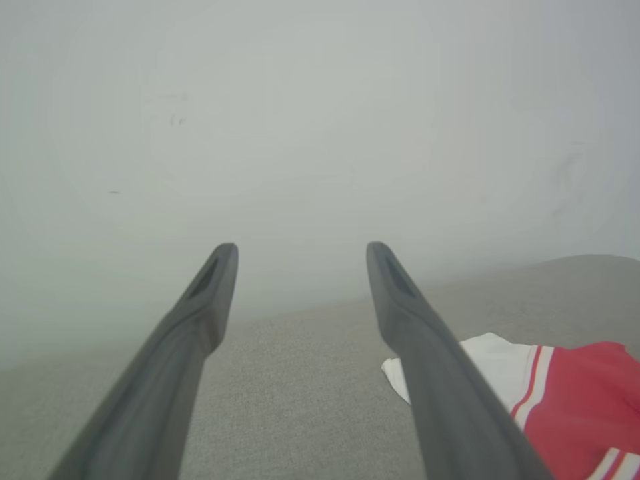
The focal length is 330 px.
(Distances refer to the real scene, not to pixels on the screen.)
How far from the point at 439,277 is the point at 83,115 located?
68.6 centimetres

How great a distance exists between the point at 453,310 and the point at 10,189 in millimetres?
629

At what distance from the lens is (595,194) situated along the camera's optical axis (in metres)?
0.740

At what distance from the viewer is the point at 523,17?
1.780 feet

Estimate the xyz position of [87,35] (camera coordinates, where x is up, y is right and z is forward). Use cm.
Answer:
(26.3, -29.8, 38.9)

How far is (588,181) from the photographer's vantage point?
28.32 inches

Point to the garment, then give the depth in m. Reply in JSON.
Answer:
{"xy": [595, 400], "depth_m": 0.274}

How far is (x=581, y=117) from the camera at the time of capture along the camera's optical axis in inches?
25.60

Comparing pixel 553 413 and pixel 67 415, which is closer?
pixel 553 413

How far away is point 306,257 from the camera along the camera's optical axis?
1.951 feet

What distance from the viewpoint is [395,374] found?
32.7 cm

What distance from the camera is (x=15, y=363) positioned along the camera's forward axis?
0.520 meters

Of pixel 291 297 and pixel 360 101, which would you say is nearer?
pixel 360 101

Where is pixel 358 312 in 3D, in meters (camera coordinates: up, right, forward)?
(-0.098, 0.051, 0.444)

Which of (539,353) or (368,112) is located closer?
(539,353)

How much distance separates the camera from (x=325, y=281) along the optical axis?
626 mm

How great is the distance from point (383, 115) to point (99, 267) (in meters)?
0.518

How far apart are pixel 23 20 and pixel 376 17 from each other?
1.541 ft
